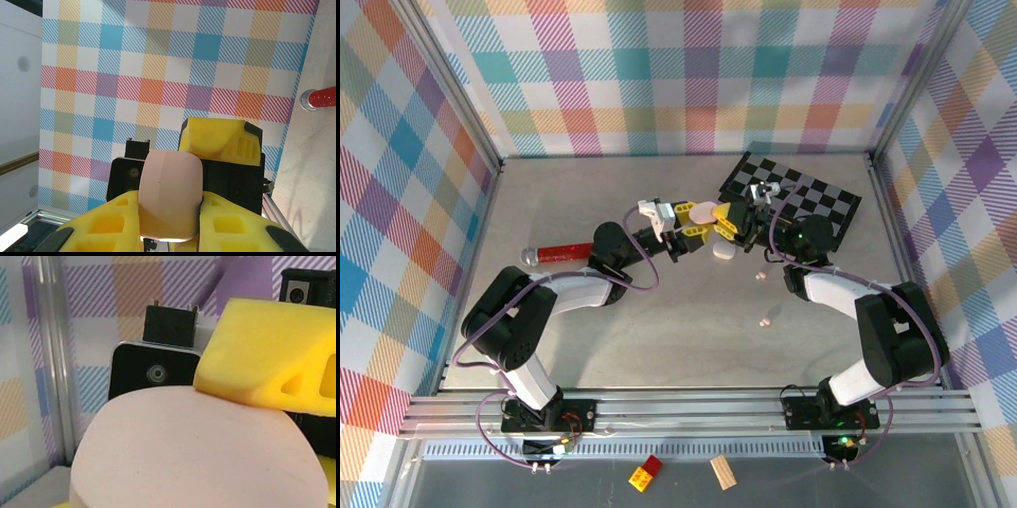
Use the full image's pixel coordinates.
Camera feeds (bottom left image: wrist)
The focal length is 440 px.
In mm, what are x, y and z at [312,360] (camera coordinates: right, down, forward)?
(31, -5, 92)

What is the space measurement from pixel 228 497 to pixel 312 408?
0.043 m

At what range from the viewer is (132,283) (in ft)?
2.363

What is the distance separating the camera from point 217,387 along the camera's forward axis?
91mm

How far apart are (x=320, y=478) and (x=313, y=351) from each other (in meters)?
0.033

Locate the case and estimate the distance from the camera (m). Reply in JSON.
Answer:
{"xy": [199, 470], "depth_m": 0.066}

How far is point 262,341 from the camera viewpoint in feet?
0.320

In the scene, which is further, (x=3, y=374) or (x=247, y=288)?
(x=3, y=374)

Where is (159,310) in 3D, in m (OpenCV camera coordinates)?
(-0.004, -0.032, 0.194)

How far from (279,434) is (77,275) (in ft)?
2.376

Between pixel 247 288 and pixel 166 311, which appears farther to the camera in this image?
pixel 247 288

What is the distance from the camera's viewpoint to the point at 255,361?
0.093m

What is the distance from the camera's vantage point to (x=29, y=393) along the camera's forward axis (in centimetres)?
75.9

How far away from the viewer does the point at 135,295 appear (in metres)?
0.724

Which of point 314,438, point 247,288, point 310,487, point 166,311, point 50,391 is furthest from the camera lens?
point 50,391

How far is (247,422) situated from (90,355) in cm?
72.5

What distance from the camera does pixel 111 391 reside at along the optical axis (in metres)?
0.189

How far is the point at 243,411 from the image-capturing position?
8.5cm
